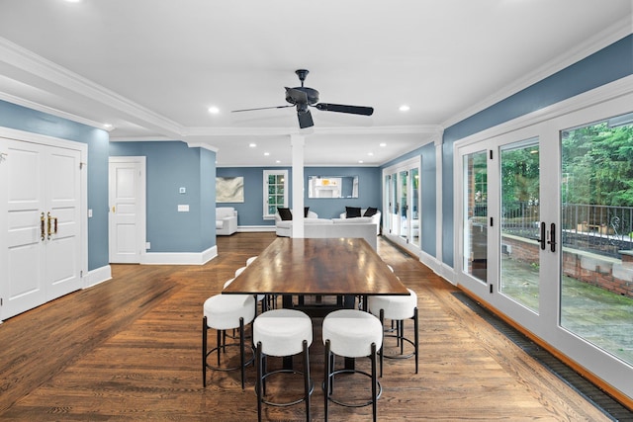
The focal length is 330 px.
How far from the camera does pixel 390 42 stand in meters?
2.37

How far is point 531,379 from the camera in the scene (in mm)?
2283

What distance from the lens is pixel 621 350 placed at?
215 centimetres

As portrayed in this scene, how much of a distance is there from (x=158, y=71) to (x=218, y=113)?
1442 mm

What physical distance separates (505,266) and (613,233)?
1.35 metres

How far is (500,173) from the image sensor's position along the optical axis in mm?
3508

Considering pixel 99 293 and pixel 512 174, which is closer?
pixel 512 174

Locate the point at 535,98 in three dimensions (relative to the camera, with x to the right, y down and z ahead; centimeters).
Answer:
(195, -100, 291)

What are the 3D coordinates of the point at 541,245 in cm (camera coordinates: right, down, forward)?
(192, 30, 279)

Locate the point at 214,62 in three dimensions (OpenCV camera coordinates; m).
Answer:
(-0.85, -1.24, 2.71)

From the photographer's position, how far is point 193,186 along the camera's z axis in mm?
6062

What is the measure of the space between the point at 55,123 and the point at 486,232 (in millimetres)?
5423

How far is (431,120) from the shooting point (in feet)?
15.6

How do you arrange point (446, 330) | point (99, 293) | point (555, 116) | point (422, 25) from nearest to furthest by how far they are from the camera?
point (422, 25)
point (555, 116)
point (446, 330)
point (99, 293)

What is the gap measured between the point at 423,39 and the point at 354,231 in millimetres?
4303

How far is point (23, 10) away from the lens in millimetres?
1946

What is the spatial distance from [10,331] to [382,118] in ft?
15.8

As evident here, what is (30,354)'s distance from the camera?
8.76 feet

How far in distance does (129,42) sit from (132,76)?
767 mm

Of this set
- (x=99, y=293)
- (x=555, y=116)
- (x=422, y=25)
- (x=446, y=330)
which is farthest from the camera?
(x=99, y=293)

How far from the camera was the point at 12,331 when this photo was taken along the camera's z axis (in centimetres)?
311

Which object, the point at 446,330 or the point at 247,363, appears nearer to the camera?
the point at 247,363

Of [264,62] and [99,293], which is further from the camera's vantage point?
[99,293]
